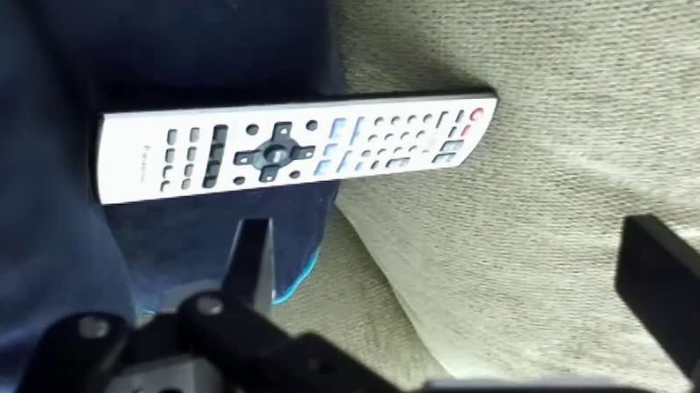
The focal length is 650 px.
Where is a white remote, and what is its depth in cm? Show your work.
Location: (184, 151)
Edge pixels: (97, 160), (489, 120)
Apparent size = √((489 − 97)² + (160 − 120)²) = 394 px
Physical size ≈ 18.0 cm
Depth = focal length × physical size / apparent size = 650 × 18.0 / 394 = 29.7 cm
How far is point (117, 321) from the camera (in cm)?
11.0
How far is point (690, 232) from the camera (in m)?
0.31
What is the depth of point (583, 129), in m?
0.30
